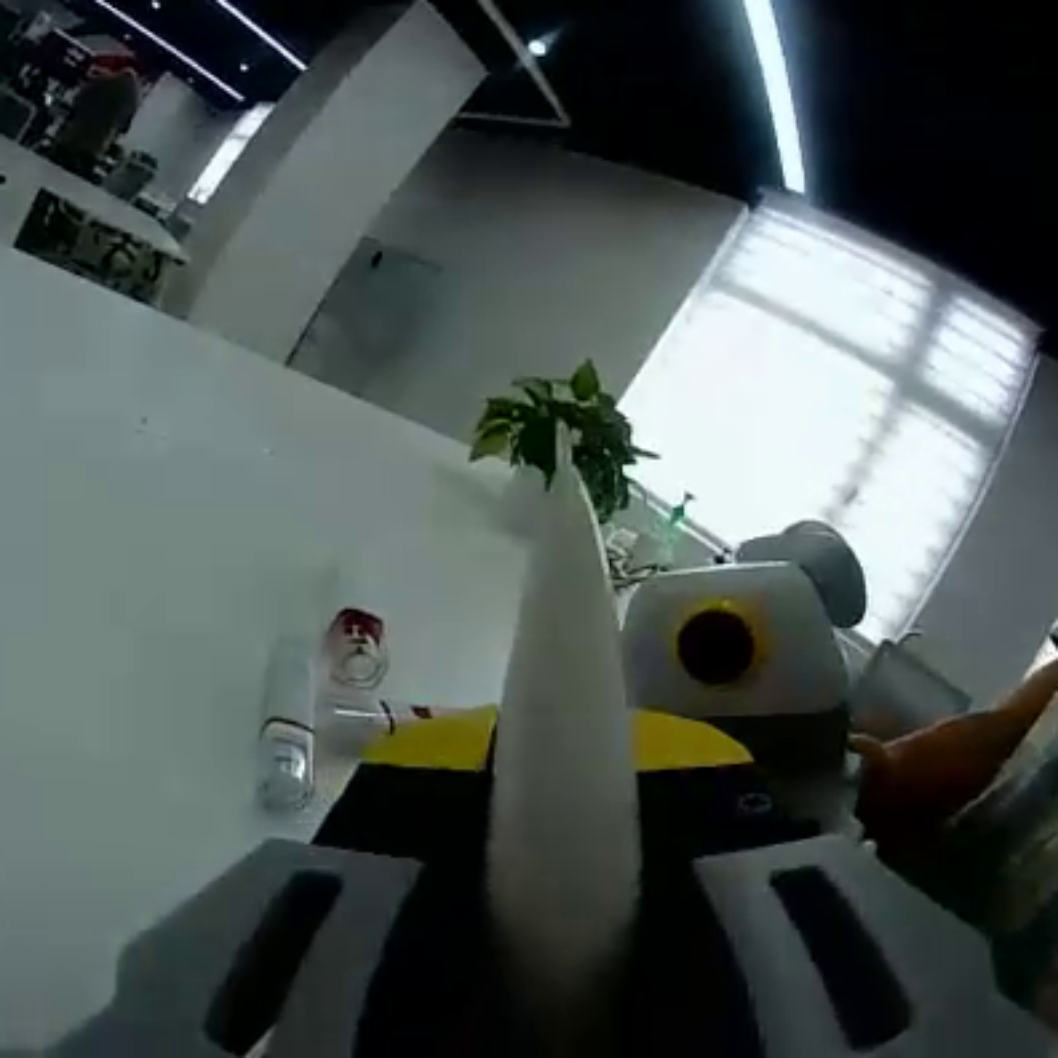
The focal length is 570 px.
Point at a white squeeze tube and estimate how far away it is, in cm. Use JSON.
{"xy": [562, 805], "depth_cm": 6.8}
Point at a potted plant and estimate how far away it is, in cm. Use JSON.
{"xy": [522, 423], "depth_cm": 123.2}
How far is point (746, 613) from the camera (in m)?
0.150
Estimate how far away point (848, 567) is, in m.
0.171
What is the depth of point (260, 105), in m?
4.605
